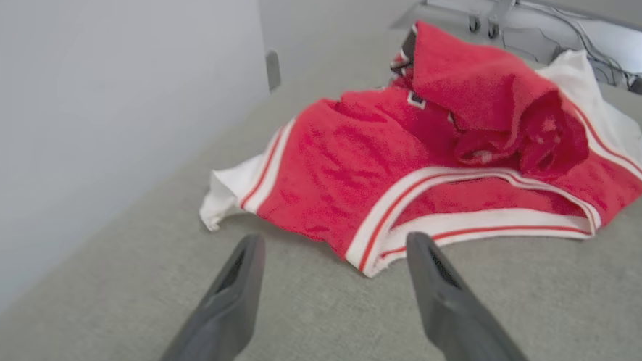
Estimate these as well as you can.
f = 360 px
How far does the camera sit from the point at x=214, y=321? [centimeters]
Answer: 7.3 centimeters or so.
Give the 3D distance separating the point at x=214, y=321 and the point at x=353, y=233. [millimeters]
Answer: Somewhere around 164 millimeters.
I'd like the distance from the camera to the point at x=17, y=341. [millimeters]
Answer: 201 millimeters or so.
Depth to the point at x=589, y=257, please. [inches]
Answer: It's about 9.3 inches away.
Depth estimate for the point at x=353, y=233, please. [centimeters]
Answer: I'd say 23.1 centimeters.
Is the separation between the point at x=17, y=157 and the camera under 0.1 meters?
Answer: nope
